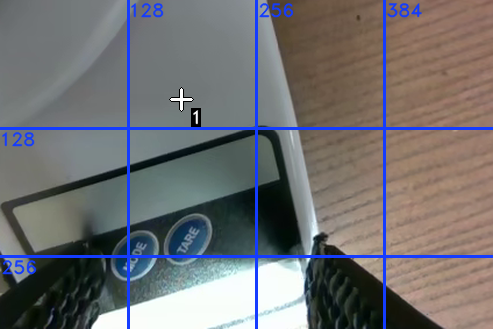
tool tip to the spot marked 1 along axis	1.1 centimeters
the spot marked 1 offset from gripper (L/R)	left: 0.5 centimeters
